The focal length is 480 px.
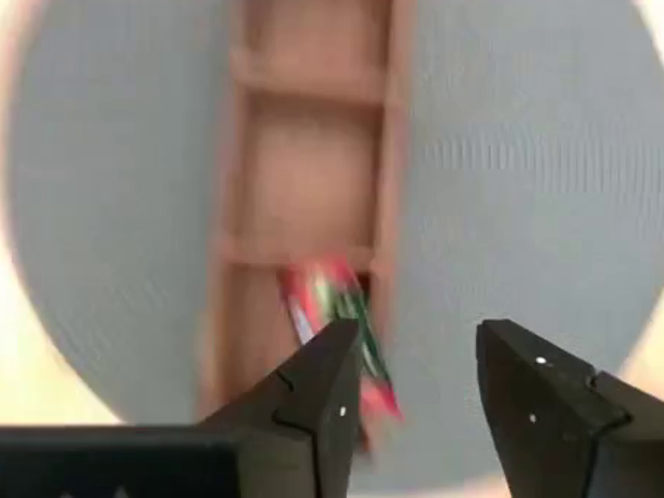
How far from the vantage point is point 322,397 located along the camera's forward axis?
6.8 cm

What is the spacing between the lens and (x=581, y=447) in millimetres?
61

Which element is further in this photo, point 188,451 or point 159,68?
point 159,68

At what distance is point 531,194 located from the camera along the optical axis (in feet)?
0.850

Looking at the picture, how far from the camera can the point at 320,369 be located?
0.254ft

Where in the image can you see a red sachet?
[323, 293]

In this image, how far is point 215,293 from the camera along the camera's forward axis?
248mm

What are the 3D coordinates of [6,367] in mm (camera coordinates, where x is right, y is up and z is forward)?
(-157, -58, 245)

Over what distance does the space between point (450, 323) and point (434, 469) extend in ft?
0.260

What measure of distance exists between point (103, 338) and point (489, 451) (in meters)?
0.211

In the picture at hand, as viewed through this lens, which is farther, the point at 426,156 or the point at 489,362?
the point at 426,156

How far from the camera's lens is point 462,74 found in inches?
10.14

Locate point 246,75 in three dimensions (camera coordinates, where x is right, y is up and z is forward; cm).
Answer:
(-4.2, 8.7, 24.4)

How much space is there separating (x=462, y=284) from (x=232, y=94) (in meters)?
0.156

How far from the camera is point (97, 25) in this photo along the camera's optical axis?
0.814ft

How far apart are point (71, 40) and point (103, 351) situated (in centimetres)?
15.5

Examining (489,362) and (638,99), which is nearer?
(489,362)

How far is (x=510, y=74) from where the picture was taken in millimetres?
259
